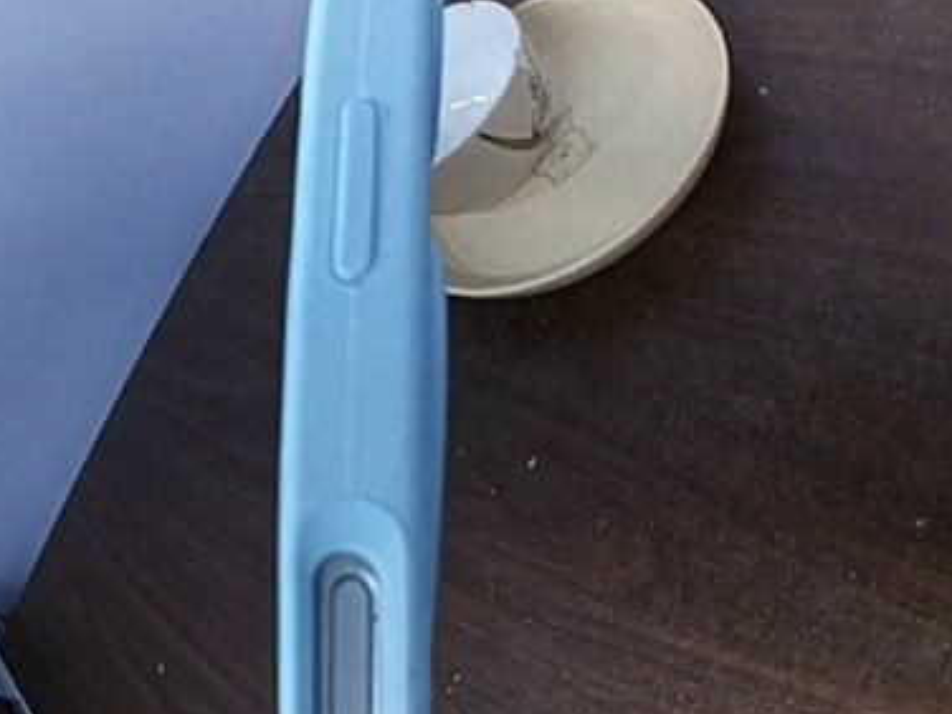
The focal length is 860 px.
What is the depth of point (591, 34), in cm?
40.4
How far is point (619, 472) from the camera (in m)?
0.32
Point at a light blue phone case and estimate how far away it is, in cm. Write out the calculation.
Position in the image: (363, 363)
Opposite edges: (281, 429), (440, 432)
Size in pixels = sqrt((440 - 281)**2 + (432 - 429)**2) = 159 px
True size ~ 1.3 cm
Distance from the camera = focal length * true size / size in pixels = 860 * 1.3 / 159 = 7.0 cm
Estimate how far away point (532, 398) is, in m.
0.36
